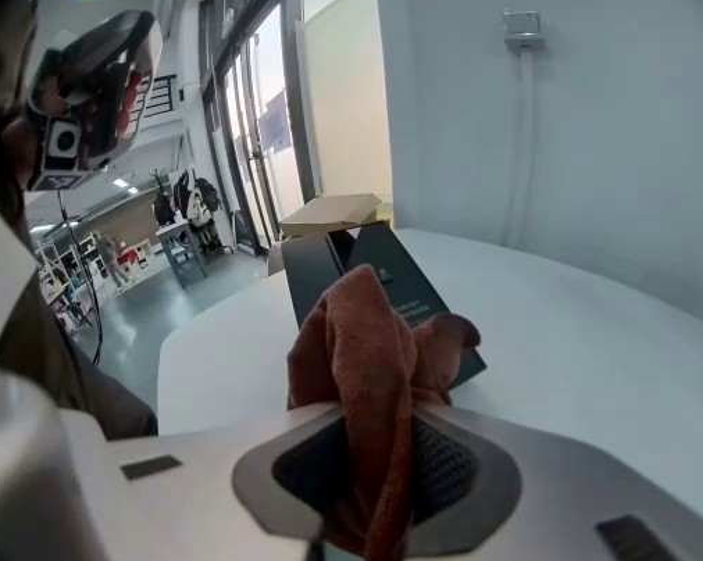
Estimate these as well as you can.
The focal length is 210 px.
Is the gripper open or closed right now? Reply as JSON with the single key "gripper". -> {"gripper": "closed"}
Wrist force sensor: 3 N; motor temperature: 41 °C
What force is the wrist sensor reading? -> The wrist force sensor is reading 3 N.
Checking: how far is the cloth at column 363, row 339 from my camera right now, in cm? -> 9 cm or so.
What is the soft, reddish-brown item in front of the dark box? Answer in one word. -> Cloth
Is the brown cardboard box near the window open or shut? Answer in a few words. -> It looks shut.
